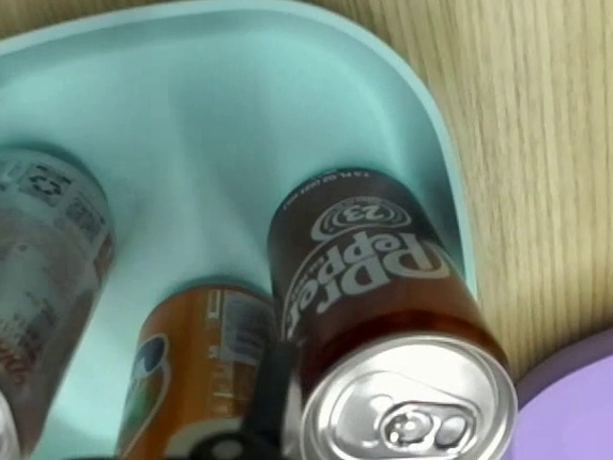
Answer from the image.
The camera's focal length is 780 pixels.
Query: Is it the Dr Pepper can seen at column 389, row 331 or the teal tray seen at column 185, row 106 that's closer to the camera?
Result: The Dr Pepper can
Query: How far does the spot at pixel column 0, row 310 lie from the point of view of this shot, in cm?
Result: About 20 cm
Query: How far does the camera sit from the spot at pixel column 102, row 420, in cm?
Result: About 32 cm
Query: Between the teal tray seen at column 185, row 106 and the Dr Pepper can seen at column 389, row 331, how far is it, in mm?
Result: About 119 mm
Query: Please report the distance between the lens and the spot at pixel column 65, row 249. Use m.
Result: About 0.24 m
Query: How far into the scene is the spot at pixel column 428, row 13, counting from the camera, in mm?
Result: About 259 mm
